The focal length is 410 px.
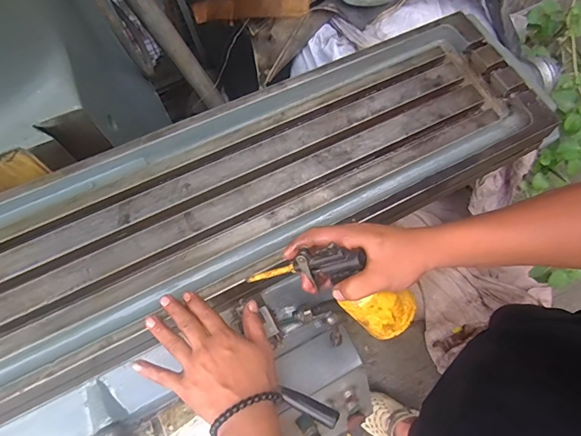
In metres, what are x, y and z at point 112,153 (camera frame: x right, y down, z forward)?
(-0.242, -0.088, 0.588)

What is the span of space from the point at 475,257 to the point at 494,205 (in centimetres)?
84.4

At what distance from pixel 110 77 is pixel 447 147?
64.1cm

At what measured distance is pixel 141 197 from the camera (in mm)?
550

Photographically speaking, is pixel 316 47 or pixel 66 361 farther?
pixel 316 47

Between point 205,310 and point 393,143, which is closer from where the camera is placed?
point 205,310

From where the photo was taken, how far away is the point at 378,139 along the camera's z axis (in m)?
0.579

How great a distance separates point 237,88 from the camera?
1535 mm

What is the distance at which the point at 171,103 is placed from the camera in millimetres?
1887

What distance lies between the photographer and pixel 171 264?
514 millimetres

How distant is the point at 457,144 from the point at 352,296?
0.313 m

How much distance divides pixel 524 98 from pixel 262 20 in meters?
0.647

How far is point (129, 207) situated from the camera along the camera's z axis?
0.546 meters

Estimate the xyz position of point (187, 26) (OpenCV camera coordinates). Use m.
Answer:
(-0.410, -0.772, 1.706)

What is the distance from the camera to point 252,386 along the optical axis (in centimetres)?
41.0

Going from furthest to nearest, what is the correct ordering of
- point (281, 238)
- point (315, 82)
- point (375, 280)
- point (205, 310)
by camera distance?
1. point (315, 82)
2. point (281, 238)
3. point (205, 310)
4. point (375, 280)

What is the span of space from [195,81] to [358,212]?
0.831 m

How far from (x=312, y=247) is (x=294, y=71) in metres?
0.693

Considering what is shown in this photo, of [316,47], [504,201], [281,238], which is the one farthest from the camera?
[504,201]

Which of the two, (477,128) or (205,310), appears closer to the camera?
(205,310)

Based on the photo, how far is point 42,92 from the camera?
0.618 meters

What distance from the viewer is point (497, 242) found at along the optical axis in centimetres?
36.7

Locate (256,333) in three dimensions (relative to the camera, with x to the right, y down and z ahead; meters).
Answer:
(-0.036, 0.127, 0.458)
